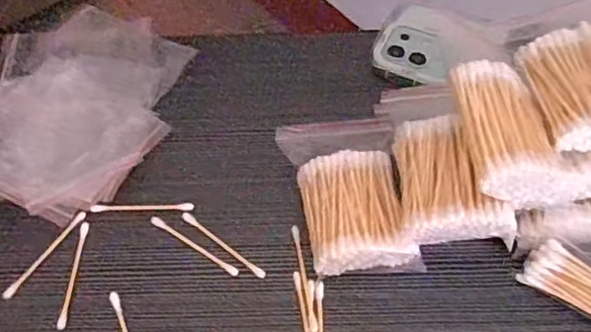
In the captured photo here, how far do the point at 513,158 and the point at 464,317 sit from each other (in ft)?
0.385

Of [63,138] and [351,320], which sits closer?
[351,320]

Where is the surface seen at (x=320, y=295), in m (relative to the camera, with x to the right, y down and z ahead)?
(0.015, 0.079, 0.343)

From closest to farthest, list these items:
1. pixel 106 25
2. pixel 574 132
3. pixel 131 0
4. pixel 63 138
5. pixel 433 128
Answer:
pixel 574 132 < pixel 433 128 < pixel 63 138 < pixel 106 25 < pixel 131 0

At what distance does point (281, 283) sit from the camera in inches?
14.08

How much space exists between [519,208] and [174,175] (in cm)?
22.9

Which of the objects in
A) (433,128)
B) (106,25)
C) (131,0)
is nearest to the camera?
(433,128)

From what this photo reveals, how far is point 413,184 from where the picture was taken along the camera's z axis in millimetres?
327

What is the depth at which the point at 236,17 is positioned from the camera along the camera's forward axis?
1161mm

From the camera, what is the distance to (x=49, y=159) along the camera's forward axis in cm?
39.7

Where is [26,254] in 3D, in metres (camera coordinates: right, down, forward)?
(-0.175, 0.057, 0.366)

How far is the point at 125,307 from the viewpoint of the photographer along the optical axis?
0.349m

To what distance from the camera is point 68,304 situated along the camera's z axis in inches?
13.76

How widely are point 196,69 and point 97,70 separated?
3.11 inches

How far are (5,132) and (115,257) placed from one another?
0.437ft

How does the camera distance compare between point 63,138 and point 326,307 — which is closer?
point 326,307

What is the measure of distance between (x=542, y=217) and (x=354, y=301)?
0.124 m

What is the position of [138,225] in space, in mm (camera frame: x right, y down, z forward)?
(-105, 40, 377)

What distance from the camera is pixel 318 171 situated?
1.175 feet

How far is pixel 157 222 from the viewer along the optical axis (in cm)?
37.7

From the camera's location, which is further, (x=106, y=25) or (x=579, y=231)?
(x=106, y=25)

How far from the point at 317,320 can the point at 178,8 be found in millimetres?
944

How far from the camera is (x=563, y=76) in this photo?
31.9 centimetres
